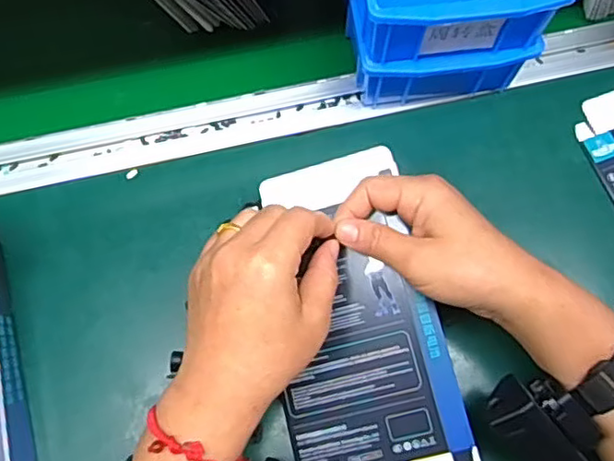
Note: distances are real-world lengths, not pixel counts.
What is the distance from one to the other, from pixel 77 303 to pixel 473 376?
0.28 meters

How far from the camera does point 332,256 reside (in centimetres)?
37.5

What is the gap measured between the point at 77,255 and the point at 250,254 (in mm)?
174

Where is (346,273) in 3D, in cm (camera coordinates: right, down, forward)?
(2.6, 2.7, 40.2)

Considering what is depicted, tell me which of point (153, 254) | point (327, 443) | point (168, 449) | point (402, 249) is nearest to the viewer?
point (168, 449)

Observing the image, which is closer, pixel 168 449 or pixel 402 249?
pixel 168 449

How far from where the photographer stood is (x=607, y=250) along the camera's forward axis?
1.497 feet

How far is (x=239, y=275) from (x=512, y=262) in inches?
6.07

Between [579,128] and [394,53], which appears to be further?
[579,128]

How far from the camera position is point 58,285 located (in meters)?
0.43

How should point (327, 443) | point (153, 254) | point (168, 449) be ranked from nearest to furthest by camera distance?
point (168, 449) → point (327, 443) → point (153, 254)

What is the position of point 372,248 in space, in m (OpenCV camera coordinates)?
(0.041, 0.010, 0.372)

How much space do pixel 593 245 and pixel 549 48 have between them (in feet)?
0.59

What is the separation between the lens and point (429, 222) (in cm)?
36.1

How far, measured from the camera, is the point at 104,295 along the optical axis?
0.43m

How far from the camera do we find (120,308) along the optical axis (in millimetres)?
429

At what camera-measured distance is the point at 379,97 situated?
18.52 inches

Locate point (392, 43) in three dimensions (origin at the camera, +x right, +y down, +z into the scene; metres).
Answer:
(0.057, -0.125, 0.395)

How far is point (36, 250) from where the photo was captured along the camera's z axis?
43.7cm

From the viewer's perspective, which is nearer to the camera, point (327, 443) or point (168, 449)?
point (168, 449)

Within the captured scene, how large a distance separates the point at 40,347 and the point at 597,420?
0.35 meters

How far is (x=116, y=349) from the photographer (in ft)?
1.38

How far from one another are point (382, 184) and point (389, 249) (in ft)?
0.14
